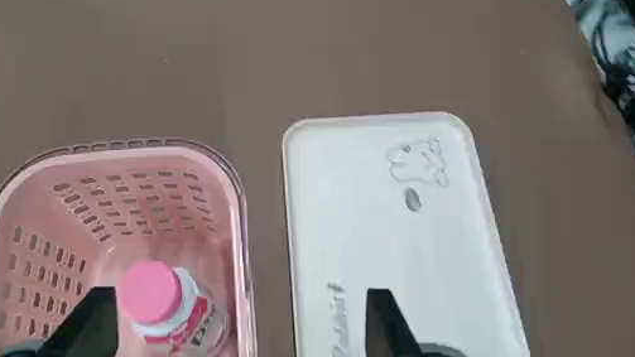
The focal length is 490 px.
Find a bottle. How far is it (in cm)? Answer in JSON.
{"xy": [179, 321], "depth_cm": 33.0}
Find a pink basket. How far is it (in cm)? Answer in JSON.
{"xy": [86, 211], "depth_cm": 45.7}
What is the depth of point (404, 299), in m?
0.49
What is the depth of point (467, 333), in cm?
47.8
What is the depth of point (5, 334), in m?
0.37
